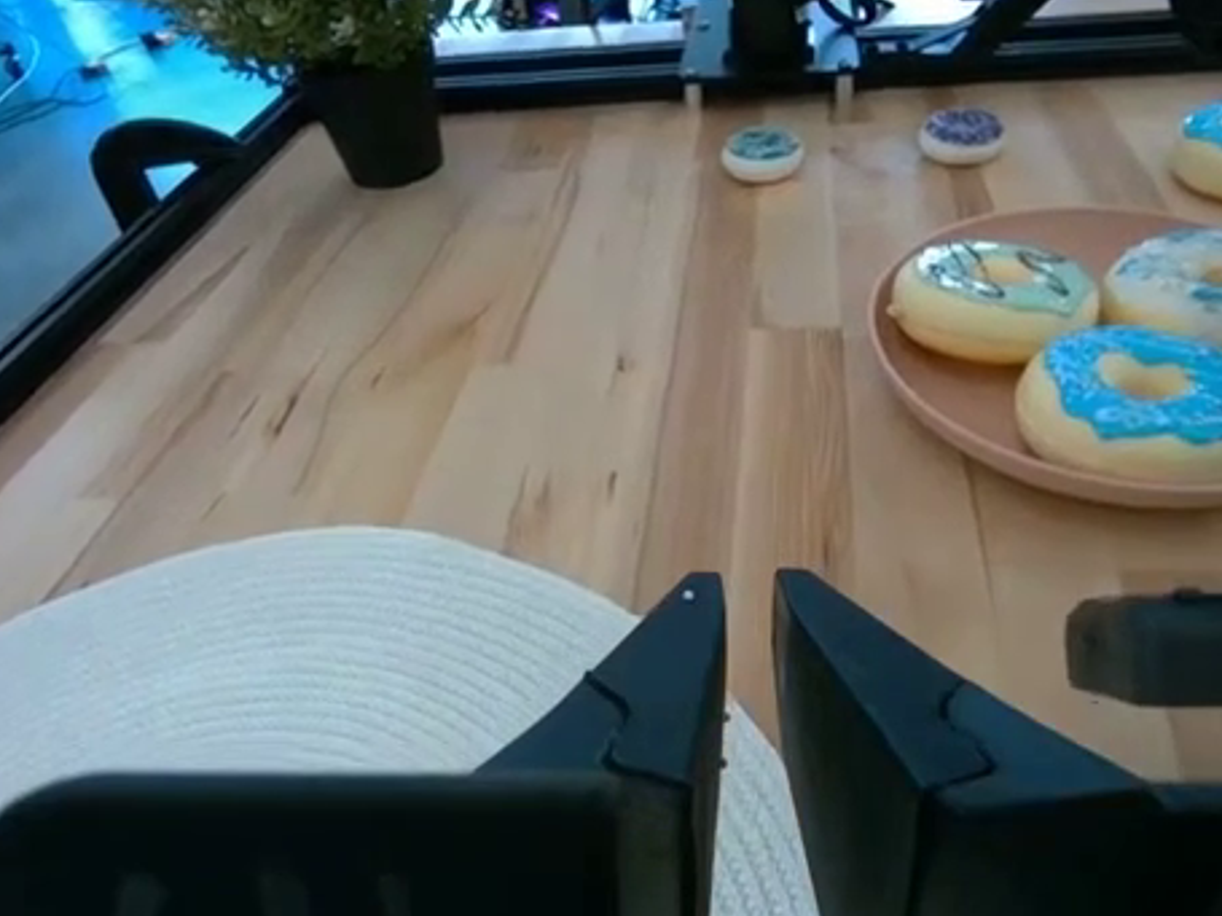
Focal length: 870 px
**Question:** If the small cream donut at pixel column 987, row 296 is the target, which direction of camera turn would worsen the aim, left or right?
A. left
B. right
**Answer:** A.

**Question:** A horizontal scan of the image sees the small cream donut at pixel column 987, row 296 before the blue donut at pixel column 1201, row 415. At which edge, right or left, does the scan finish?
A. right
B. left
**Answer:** A.

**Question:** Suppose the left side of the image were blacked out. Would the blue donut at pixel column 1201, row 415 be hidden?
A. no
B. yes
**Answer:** A.

